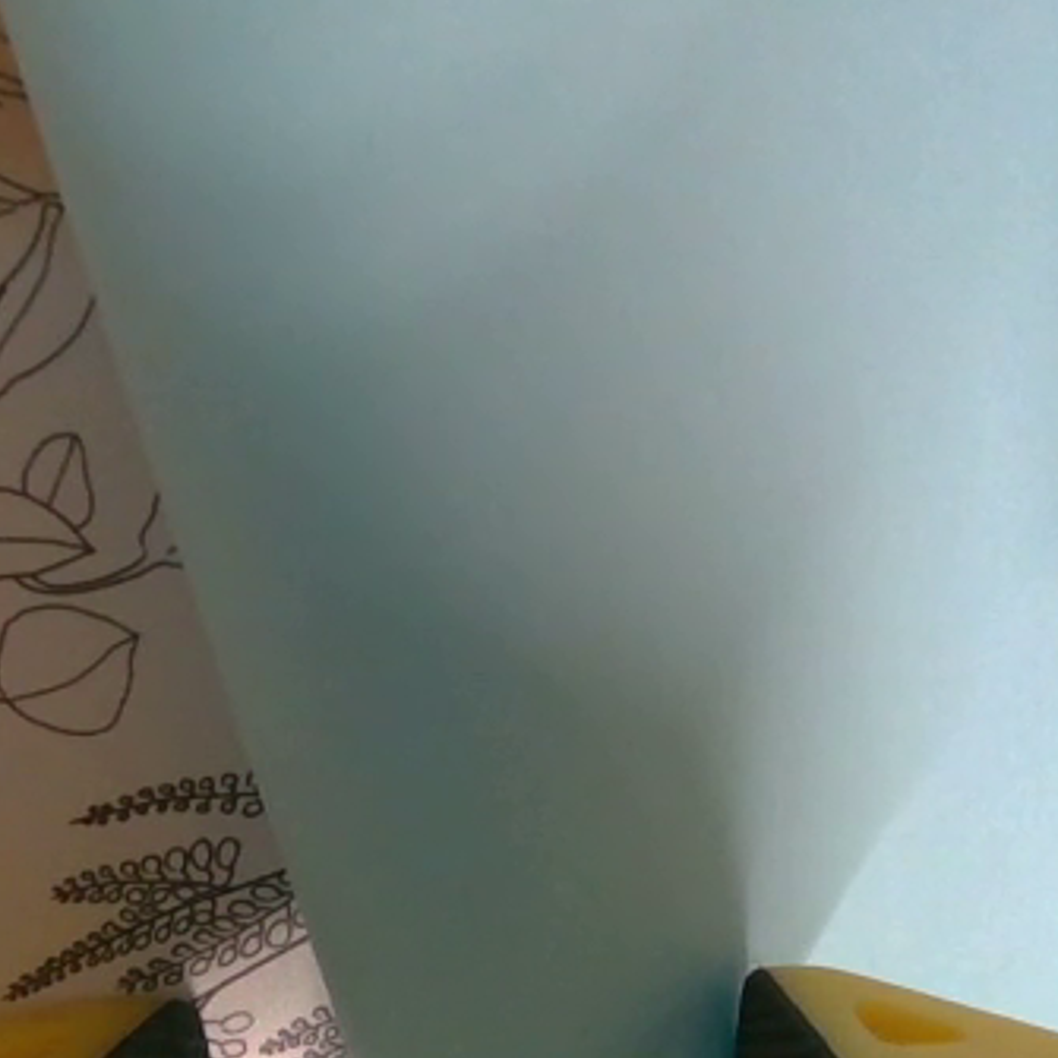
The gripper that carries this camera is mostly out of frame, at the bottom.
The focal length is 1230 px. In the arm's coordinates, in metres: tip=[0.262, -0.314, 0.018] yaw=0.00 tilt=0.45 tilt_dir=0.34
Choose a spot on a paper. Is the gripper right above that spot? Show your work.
Paper: at (677, 383)
Where the gripper would land: (431, 988)
Gap right in the picture ≈ 0.019 m
Gap up in the picture ≈ 0.047 m
Picture right, in the arm's axes = (cos(yaw), sin(yaw)) = (cos(0.00), sin(0.00)) = (1.000, 0.000)
Picture up, in the arm's axes = (-sin(yaw), cos(yaw)) = (0.000, 1.000)
Move = gap right × picture right + gap up × picture up = 0.019 × (1.000, 0.000) + 0.047 × (0.000, 1.000) = (0.019, 0.047) m
Target = tip + move = (0.262, -0.314) + (0.019, 0.047) = (0.281, -0.267) m
Length of the move = √(0.019² + 0.047²) = 0.051 m
Lined up (within 0.02 m)? 0.051 ≥ 0.02, so no
